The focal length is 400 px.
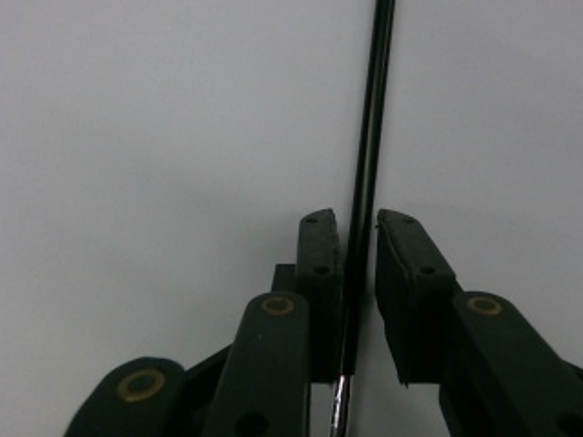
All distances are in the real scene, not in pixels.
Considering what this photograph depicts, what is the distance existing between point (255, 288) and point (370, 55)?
2.97 inches

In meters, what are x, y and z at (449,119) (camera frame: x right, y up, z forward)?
(0.046, 0.029, 0.112)

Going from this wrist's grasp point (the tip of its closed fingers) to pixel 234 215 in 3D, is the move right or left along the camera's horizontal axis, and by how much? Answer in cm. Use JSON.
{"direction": "left", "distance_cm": 3.4}

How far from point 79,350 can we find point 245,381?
0.269ft

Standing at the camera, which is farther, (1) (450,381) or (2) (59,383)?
(2) (59,383)

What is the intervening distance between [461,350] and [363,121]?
0.234 ft

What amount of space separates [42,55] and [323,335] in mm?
116

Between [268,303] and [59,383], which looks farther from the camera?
[59,383]

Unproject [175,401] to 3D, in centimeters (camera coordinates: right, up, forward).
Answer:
(-1.5, -2.5, 5.4)

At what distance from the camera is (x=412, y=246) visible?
0.08m

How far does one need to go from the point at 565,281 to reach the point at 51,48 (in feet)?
0.54

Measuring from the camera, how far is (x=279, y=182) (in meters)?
0.11

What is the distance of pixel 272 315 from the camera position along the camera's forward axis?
0.07 metres

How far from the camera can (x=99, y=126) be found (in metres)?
0.12

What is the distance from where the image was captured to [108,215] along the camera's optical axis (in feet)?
0.38

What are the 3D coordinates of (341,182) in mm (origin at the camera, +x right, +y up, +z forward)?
(14, 10, 112)

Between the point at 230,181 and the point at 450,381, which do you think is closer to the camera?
the point at 450,381

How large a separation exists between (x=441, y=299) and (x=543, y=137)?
0.236 feet

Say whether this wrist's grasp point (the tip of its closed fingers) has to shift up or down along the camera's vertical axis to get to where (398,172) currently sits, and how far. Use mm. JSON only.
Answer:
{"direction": "up", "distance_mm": 22}

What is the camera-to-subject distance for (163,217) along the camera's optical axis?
0.378ft

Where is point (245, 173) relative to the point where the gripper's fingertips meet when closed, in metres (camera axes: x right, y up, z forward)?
(-0.031, 0.021, 0.003)

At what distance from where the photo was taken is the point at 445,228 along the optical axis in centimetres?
11.0

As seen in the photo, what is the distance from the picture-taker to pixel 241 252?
4.45 inches

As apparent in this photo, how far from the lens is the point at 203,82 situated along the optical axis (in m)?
0.12

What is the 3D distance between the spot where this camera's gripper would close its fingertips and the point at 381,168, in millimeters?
24
